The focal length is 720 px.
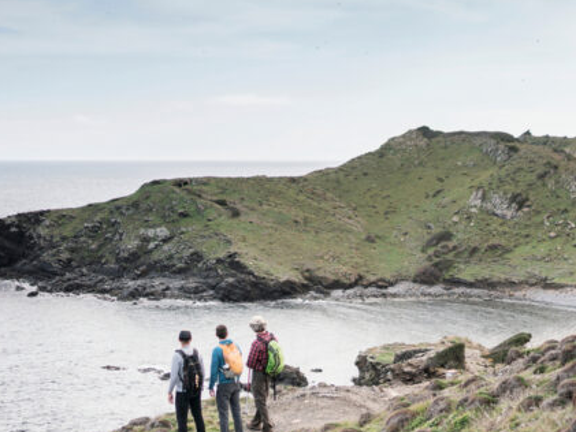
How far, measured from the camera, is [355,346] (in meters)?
79.3

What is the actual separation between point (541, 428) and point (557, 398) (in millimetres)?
2388

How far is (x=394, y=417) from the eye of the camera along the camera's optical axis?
70.3 ft

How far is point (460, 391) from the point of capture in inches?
978

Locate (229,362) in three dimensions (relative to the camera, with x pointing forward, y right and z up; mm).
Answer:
(24359, -1716, -4798)

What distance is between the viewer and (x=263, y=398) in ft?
91.2

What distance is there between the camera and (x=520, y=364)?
27036mm

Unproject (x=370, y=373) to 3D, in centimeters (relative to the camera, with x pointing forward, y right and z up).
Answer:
(4812, 574, -1060)

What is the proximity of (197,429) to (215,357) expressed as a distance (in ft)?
11.8

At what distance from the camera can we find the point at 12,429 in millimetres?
52772

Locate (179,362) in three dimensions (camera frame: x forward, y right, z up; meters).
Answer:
(24.04, -3.21, -4.67)

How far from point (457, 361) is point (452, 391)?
58.5ft

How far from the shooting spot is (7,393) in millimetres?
62293

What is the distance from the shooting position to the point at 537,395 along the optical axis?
18317 mm

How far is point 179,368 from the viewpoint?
24063 millimetres
